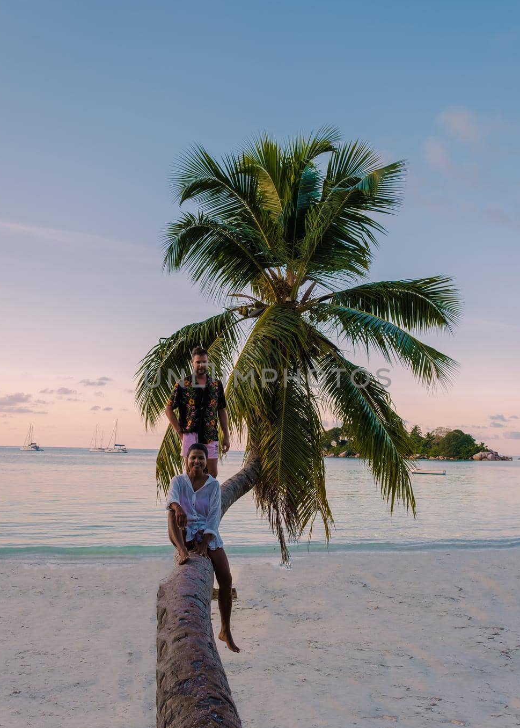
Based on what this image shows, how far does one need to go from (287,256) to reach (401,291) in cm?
204

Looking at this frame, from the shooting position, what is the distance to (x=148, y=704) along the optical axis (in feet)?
21.1

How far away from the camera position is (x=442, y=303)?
1029 cm

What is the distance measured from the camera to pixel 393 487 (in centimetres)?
872

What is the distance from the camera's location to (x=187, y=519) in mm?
5068

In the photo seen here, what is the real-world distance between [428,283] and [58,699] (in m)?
7.97

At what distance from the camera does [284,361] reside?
9.09 metres

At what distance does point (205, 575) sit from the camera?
4.58 meters

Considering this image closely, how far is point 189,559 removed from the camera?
469cm

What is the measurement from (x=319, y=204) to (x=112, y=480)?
39888 mm

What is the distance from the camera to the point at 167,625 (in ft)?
11.2

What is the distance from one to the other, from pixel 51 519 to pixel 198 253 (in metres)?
16.6

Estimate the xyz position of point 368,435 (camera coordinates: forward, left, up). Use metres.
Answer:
(9.05, -1.64, -1.07)

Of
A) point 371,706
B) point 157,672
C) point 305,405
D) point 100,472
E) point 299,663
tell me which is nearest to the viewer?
point 157,672

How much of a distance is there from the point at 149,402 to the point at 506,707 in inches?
256

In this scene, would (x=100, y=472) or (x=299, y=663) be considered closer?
(x=299, y=663)

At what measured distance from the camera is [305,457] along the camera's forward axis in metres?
8.85

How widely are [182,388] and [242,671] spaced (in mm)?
3569

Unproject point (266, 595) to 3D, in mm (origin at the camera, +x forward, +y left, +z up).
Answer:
(10947, -118, -4205)

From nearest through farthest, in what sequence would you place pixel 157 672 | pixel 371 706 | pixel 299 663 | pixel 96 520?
1. pixel 157 672
2. pixel 371 706
3. pixel 299 663
4. pixel 96 520

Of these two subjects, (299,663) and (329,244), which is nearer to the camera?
(299,663)

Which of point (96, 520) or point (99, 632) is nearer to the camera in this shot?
point (99, 632)

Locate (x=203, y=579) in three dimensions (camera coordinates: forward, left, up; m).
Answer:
(4.42, 0.41, -1.58)
